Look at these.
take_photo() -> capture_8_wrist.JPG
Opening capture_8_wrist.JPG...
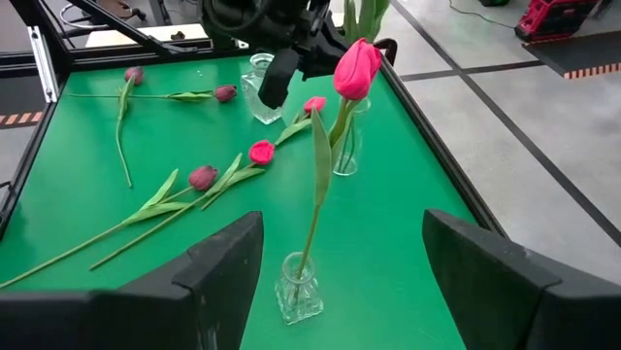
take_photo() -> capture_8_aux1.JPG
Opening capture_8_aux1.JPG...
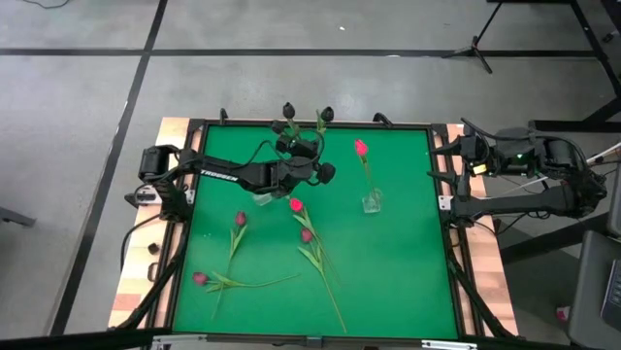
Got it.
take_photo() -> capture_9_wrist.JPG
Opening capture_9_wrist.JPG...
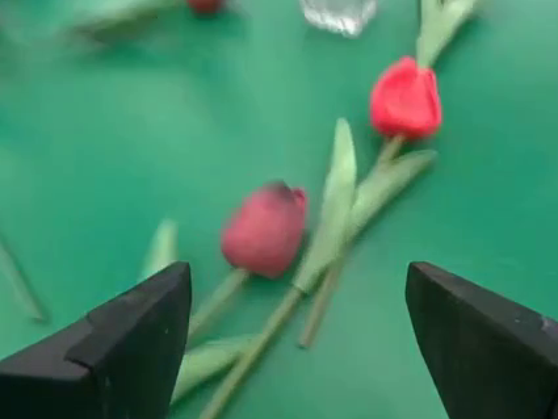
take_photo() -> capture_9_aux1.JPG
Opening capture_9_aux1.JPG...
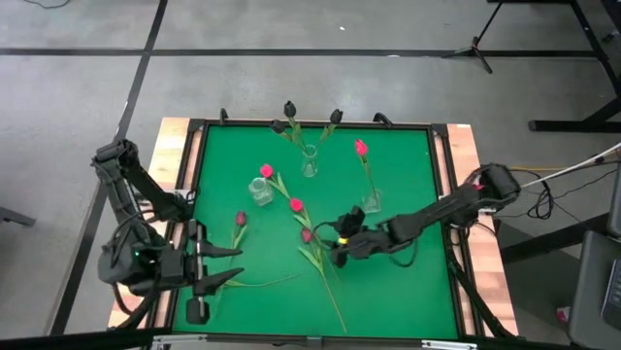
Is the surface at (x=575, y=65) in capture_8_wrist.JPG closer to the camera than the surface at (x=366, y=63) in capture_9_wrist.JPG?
No.
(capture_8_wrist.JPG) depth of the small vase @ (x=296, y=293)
About 15.1in.
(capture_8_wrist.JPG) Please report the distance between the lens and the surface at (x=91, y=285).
About 16.5in.
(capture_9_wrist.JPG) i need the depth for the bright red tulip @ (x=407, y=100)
About 9.0in.
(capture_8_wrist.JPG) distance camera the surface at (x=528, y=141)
About 72.1in.
